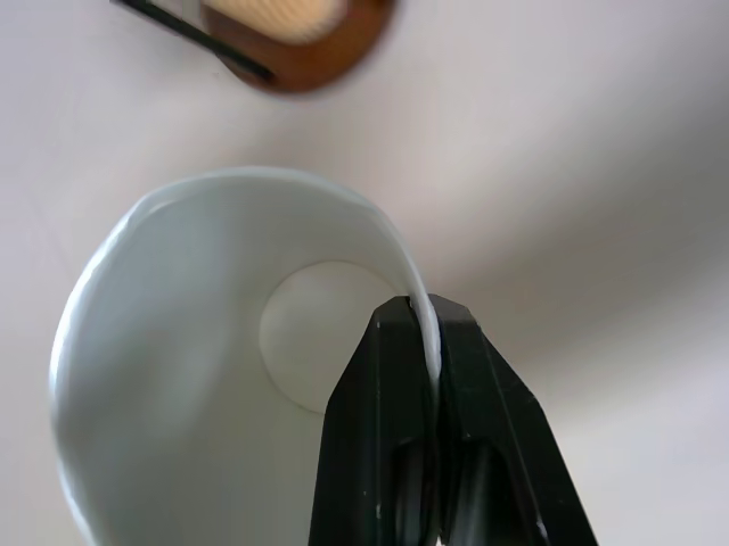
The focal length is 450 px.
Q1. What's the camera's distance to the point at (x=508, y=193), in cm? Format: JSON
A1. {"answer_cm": 19.0}

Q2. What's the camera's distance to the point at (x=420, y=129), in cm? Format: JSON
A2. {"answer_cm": 19.6}

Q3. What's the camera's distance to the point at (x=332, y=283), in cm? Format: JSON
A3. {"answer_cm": 13.2}

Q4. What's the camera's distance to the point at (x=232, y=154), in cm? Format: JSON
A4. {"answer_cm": 22.5}

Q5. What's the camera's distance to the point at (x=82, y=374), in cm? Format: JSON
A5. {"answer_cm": 7.6}

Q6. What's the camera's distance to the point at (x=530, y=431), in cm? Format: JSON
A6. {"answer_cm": 6.0}

